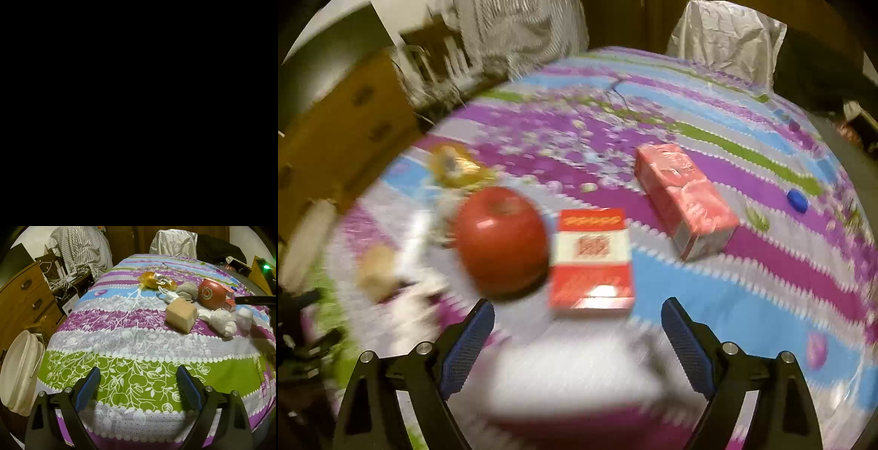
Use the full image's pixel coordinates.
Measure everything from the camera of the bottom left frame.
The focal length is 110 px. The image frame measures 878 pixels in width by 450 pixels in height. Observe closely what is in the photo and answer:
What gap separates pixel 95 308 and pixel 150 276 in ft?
0.538

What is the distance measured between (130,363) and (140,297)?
0.165 meters

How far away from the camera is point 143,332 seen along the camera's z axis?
15.9 cm

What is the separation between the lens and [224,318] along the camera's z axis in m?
0.132

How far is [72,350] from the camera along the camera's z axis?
0.457 ft

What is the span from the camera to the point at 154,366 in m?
0.123

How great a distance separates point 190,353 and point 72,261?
55.91 inches

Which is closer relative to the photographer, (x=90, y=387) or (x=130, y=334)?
(x=90, y=387)

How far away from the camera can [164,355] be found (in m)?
0.132

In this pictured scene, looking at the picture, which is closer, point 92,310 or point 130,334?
point 130,334

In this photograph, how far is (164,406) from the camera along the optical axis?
0.295 feet

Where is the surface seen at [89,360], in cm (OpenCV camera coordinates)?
(-6.5, 2.7, 12.8)

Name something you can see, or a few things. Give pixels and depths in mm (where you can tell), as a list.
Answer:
- silver cover (174, 242)
- red apple (211, 293): 176 mm
- grey wad (187, 290): 203 mm
- white bucket (18, 370)
- tan sponge block (181, 314): 140 mm
- yellow plastic wrapper (158, 281): 240 mm

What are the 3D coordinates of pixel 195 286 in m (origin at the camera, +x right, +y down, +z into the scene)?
(0.133, -0.128, 0.202)

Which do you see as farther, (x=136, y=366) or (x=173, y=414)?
(x=136, y=366)

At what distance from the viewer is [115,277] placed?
351mm

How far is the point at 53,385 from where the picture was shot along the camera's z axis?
0.330ft

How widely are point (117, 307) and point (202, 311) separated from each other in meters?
0.172
